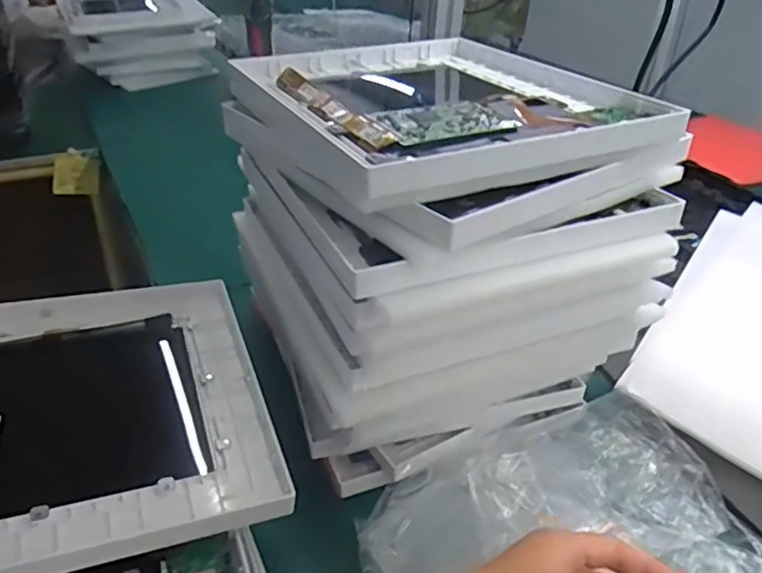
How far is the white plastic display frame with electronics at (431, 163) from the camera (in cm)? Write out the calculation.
Opposite edges: (279, 152), (689, 111)
Physical size: about 33.8 cm
Size in pixels = sqrt((689 - 279)^2 + (152 - 111)^2) = 412 px
Focal length: about 620 px
Distance from the camera = focal length * physical size / size in pixels = 620 * 33.8 / 412 = 50.9 cm
